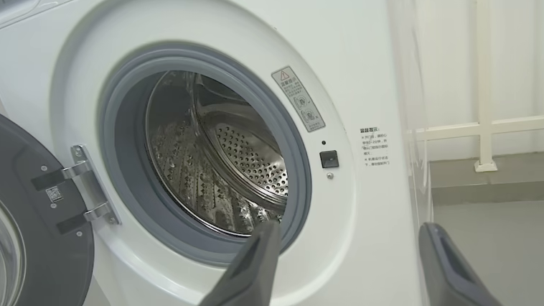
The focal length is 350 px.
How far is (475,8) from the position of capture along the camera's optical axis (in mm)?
950

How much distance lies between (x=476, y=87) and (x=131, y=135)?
981 millimetres

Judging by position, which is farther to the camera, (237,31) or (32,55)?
(32,55)

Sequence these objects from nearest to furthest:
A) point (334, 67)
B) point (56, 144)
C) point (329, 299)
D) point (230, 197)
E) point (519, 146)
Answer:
point (334, 67) → point (329, 299) → point (56, 144) → point (230, 197) → point (519, 146)

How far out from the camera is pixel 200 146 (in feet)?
2.820

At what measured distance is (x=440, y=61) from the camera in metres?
1.063

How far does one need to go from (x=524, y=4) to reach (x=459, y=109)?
0.348m

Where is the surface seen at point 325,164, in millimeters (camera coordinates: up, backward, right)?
(-14, -431, 65)

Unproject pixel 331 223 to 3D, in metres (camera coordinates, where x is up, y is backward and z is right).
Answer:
(-0.093, -0.459, 0.077)

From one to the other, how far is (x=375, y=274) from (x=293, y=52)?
0.957 feet

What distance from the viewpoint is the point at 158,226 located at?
23.27 inches

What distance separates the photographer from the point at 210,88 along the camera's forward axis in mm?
806

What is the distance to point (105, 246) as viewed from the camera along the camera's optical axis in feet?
2.069

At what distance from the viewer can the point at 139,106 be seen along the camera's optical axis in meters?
0.579

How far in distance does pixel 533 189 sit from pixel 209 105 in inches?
37.67

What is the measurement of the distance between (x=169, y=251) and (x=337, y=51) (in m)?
0.424

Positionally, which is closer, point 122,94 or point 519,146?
point 122,94

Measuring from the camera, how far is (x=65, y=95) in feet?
1.838

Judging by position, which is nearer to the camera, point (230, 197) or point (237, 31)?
point (237, 31)

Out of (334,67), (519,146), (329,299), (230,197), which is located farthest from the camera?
(519,146)

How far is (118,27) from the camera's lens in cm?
48.3

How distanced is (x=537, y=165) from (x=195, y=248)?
107.0 centimetres

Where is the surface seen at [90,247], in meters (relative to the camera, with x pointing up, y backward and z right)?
(-0.148, -0.595, -0.277)
